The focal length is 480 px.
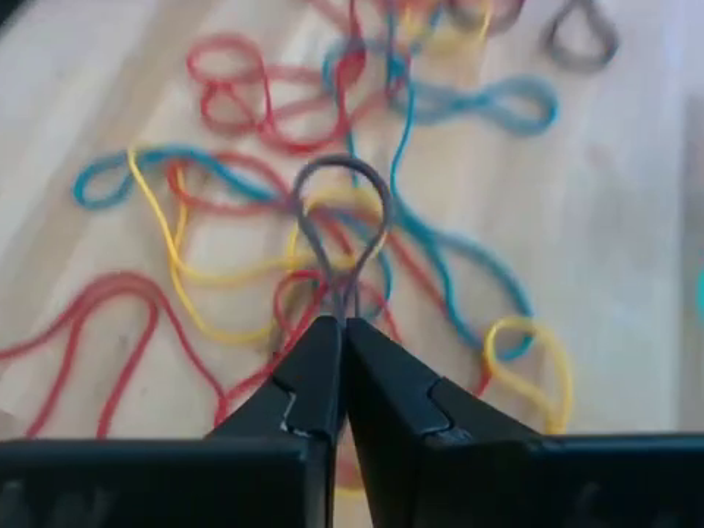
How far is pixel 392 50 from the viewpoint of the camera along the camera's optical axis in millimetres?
224

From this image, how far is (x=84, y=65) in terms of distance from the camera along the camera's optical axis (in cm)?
21.3

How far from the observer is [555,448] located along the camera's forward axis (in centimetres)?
3.8

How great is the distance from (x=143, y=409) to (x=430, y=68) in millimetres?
187

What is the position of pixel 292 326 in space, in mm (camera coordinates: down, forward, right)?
(22, 169, -21)

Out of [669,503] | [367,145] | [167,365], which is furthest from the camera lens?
[367,145]

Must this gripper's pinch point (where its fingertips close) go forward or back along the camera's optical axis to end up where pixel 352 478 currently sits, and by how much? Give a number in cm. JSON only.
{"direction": "forward", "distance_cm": 4.1}

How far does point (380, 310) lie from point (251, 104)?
0.108m

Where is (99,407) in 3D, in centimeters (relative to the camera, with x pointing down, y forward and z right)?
(4.8, 15.3, -8.5)

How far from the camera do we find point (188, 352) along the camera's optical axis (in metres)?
0.163

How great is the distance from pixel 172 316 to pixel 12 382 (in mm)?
59

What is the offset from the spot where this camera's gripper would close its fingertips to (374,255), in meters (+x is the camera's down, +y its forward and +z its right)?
(-0.021, 0.072, 0.008)

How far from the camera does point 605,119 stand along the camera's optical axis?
0.704 feet

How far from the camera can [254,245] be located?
18.1 centimetres

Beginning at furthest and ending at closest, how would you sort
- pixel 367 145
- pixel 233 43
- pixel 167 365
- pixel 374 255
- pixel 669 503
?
pixel 233 43 → pixel 367 145 → pixel 374 255 → pixel 167 365 → pixel 669 503

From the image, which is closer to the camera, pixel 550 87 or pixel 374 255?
pixel 374 255

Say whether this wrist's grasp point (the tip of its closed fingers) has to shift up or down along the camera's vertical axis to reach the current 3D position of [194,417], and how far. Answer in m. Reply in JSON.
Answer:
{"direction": "down", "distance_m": 0.033}

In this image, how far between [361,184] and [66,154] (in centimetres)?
12.6

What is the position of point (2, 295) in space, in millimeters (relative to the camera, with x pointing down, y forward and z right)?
(12, 166, -131)

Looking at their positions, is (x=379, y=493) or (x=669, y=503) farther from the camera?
(x=379, y=493)

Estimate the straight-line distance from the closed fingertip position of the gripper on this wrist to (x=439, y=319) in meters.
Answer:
0.071

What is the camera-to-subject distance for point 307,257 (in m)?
0.179

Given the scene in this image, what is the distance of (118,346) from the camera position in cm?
16.2

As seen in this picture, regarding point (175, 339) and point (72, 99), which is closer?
point (175, 339)

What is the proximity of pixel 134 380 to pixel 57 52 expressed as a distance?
16.8cm

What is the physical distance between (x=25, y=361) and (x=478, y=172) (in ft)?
0.611

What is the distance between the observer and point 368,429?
0.085 m
